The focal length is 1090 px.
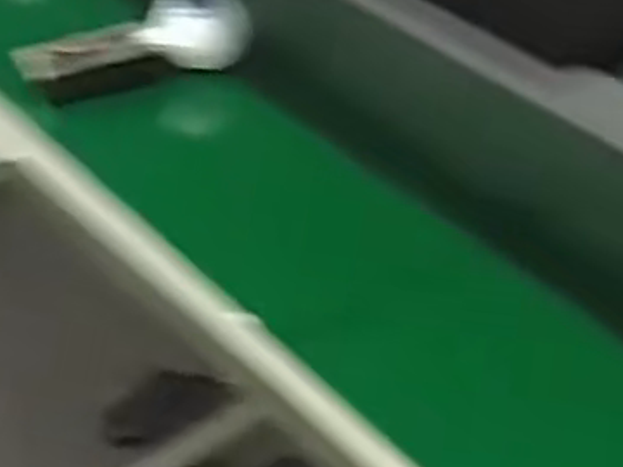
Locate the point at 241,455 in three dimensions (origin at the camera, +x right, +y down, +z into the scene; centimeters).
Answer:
(-3.5, 11.1, 54.1)

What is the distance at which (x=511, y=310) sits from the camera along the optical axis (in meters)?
0.647

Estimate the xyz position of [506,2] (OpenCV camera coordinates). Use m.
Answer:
(0.201, -0.239, 1.146)

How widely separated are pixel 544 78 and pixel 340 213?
0.346 metres

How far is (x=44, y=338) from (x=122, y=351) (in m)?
0.043

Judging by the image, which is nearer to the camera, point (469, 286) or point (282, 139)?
point (469, 286)

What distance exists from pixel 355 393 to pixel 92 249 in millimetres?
177

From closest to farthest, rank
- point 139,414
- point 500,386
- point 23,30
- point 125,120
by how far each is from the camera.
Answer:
point 139,414 → point 500,386 → point 125,120 → point 23,30

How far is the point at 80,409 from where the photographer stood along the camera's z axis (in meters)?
0.559

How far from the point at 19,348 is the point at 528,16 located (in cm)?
72.8

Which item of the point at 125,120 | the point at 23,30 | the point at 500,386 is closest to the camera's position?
the point at 500,386

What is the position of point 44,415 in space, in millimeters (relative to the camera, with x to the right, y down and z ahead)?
(-138, 94, 555)

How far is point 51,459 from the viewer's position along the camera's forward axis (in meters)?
0.539

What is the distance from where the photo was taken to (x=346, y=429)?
1.824 feet

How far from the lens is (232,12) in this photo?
0.908 metres

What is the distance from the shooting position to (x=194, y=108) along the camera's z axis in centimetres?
92.0

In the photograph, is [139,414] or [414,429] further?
[414,429]

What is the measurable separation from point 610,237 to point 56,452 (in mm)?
637

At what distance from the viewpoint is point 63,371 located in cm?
57.2

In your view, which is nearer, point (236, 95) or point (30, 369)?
point (30, 369)

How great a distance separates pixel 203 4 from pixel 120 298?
0.372 metres

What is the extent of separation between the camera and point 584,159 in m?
1.010

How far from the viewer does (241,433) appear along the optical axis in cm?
54.9
